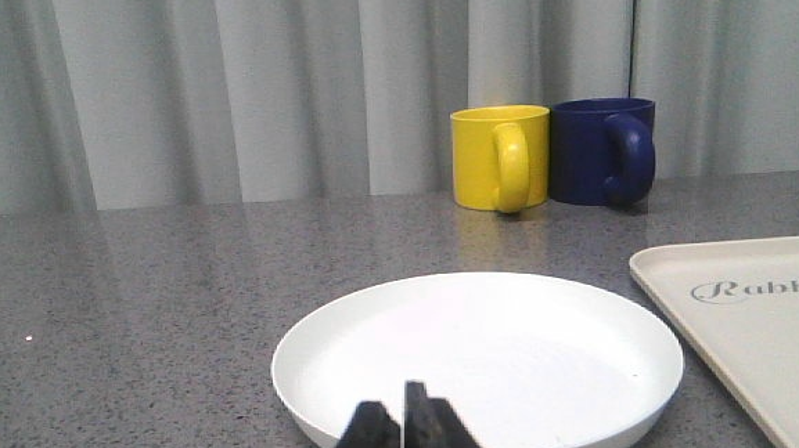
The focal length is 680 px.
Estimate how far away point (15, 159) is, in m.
0.71
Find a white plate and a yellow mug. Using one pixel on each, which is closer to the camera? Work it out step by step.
White plate: pixel (555, 369), depth ≈ 32.4 cm
Yellow mug: pixel (500, 148), depth ≈ 55.9 cm
Depths: 32.4 < 55.9
Answer: white plate
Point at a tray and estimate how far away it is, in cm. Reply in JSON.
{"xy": [755, 303], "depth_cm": 37.6}
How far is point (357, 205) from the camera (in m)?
0.67
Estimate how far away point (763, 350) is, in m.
0.33
